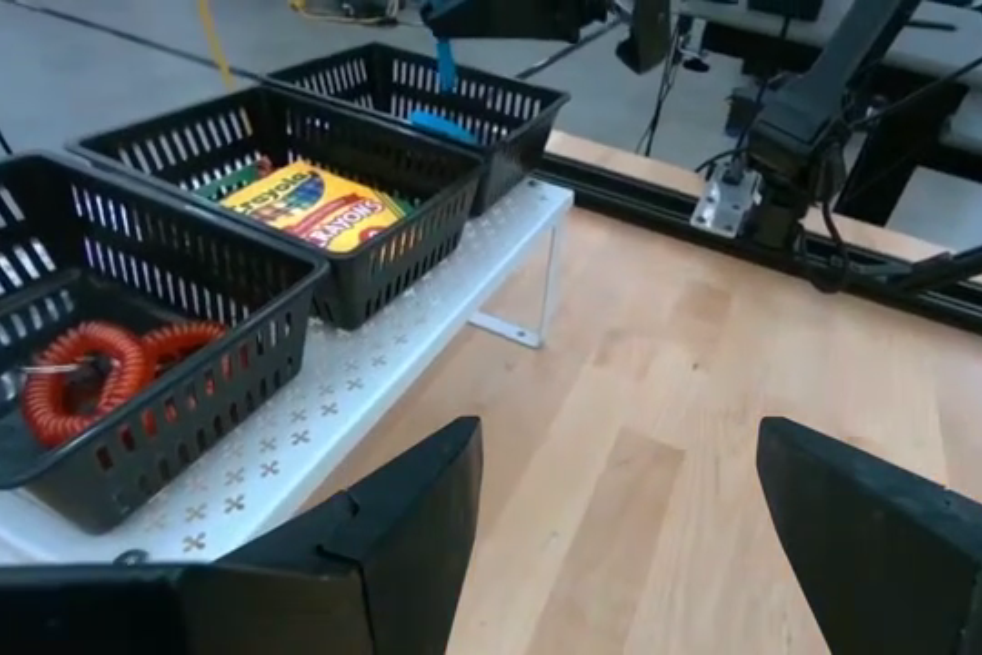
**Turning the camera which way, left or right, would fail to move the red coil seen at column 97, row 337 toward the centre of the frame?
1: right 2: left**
1

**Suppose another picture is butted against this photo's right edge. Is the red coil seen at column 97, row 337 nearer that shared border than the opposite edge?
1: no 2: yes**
1

